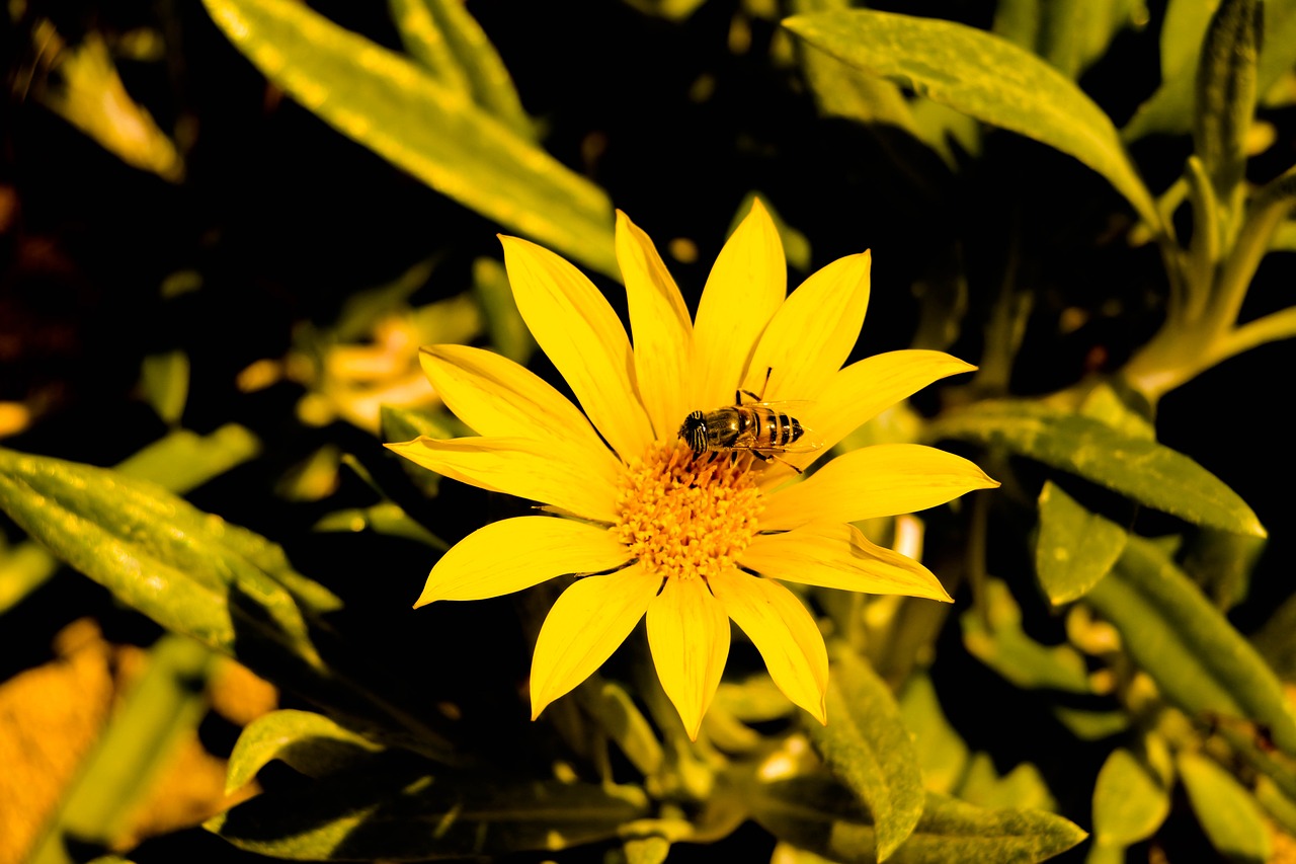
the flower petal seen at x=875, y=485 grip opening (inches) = 0.2
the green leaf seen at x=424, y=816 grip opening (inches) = 0.3
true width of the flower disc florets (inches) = 0.5
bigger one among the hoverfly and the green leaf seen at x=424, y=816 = green leaf
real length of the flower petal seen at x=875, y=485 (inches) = 0.7
